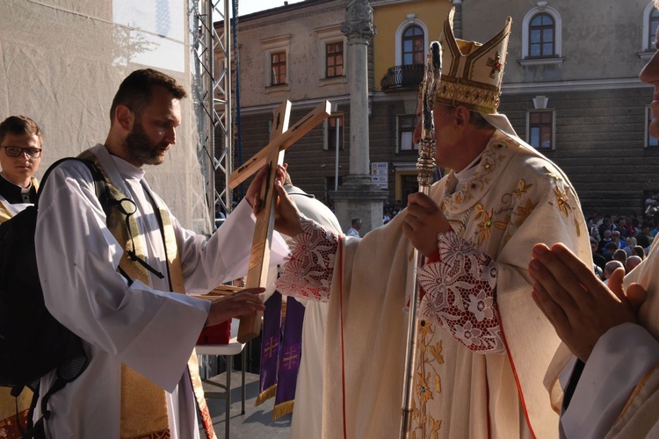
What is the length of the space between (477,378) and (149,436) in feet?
3.87

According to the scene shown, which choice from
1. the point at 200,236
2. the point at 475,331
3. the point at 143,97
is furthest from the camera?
the point at 200,236

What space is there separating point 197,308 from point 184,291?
0.54 m

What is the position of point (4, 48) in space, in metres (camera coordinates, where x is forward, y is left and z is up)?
(3.76, 2.12, 1.11)

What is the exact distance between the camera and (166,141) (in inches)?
91.5

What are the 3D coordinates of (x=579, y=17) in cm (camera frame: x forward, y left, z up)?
(2106, -913, 737)

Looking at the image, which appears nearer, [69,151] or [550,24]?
[69,151]

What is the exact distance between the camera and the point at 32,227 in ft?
6.56

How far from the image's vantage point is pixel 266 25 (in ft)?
82.2

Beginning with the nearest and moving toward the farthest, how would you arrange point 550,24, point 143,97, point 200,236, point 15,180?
point 143,97 → point 200,236 → point 15,180 → point 550,24

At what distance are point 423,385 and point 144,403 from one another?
1.03m

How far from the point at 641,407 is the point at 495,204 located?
3.58 ft

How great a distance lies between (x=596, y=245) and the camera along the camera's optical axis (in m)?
9.26

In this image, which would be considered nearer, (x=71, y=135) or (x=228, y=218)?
(x=228, y=218)

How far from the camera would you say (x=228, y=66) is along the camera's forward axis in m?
6.15

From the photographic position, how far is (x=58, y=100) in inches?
160

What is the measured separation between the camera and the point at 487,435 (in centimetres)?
186

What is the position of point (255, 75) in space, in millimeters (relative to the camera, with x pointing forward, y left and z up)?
(25562, 3291, 6368)

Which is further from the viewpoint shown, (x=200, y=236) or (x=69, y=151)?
(x=69, y=151)

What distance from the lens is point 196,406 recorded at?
2350mm

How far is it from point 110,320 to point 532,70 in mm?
22003

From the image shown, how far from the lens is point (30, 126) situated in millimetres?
3367

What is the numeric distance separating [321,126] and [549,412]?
22603 mm
